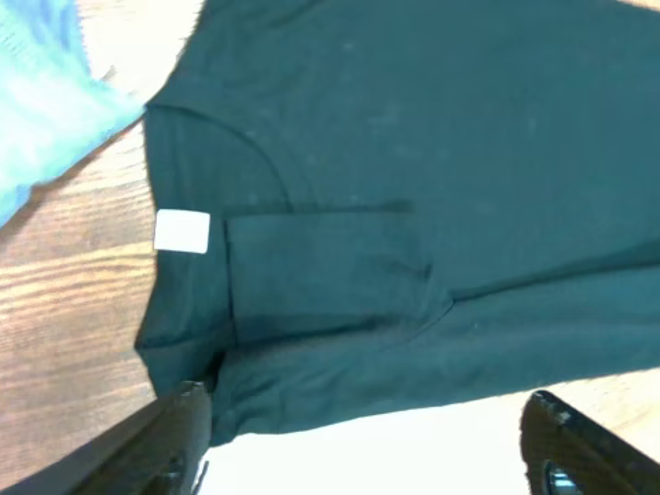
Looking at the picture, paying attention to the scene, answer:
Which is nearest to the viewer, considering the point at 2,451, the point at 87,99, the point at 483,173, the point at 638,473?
the point at 638,473

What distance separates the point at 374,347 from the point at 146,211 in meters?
0.200

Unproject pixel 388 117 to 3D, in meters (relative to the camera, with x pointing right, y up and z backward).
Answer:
(0.047, 0.104, -0.356)

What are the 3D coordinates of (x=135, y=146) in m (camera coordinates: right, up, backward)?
(-0.133, 0.069, -0.318)

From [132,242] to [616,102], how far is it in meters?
0.443

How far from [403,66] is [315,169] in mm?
112

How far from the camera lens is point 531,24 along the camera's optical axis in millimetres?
382

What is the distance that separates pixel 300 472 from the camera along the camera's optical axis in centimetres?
35.4

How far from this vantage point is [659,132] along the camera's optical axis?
419 millimetres

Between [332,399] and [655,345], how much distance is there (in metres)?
0.340

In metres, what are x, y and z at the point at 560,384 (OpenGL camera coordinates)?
(0.220, -0.131, -0.406)

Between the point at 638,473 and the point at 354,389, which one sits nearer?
the point at 638,473

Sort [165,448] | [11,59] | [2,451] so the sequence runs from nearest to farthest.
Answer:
[165,448]
[11,59]
[2,451]

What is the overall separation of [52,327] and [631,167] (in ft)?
1.669

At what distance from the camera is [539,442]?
85 millimetres

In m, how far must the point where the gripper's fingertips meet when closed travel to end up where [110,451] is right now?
0.048

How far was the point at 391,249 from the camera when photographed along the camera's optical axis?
0.361 metres

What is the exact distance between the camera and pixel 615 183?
0.410m

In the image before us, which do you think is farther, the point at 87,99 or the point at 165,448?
the point at 87,99

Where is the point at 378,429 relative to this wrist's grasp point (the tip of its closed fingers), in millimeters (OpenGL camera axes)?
(33, -117, -272)

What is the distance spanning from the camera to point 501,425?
15.46 inches

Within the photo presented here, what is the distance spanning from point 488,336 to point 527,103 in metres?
0.210

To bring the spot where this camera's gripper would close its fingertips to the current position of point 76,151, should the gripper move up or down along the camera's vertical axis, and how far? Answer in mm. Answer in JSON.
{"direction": "up", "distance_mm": 90}

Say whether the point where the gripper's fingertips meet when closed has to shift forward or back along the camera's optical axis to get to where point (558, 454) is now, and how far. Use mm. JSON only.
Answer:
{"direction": "back", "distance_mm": 18}

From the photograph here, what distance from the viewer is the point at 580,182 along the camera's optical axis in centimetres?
40.1

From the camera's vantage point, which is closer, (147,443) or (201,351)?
(147,443)

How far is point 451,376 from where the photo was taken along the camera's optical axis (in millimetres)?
378
